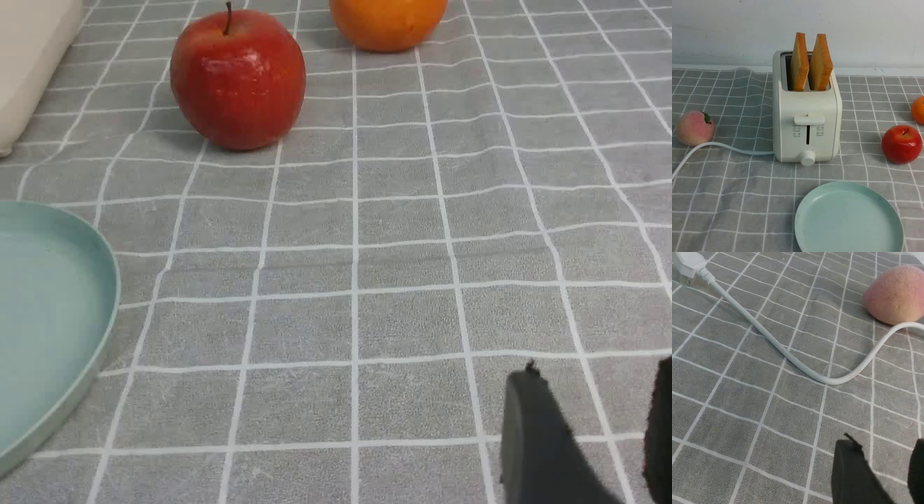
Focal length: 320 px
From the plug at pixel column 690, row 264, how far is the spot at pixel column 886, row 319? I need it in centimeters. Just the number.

24.6

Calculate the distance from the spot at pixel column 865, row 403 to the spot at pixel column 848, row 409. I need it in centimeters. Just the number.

2.5

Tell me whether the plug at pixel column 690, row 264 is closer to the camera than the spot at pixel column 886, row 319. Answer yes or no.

yes

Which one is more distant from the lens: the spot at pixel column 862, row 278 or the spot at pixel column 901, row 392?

spot at pixel column 862, row 278

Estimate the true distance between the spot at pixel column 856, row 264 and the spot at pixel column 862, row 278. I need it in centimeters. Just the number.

5.4

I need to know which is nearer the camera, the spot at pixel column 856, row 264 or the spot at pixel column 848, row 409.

spot at pixel column 848, row 409

